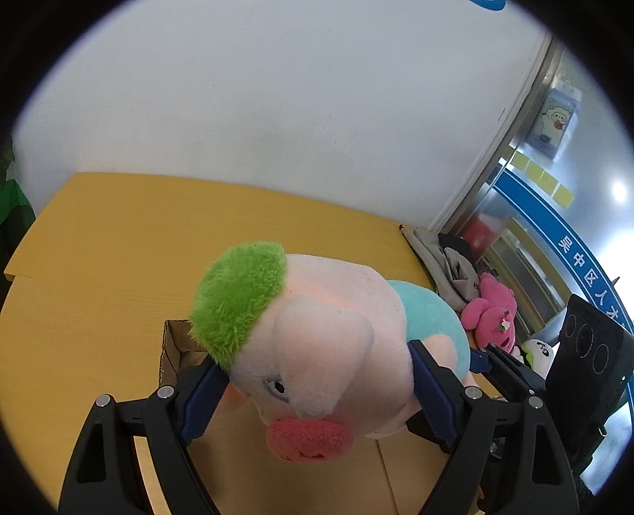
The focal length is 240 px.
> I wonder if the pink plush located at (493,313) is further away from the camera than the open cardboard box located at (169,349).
Yep.
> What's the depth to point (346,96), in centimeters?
49.6 centimeters.
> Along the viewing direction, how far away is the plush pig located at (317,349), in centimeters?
7.6 centimeters.
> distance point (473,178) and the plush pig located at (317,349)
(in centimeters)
102.5 centimeters.
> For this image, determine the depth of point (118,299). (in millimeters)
270 millimeters.
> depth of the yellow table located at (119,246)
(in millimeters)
328 millimeters.
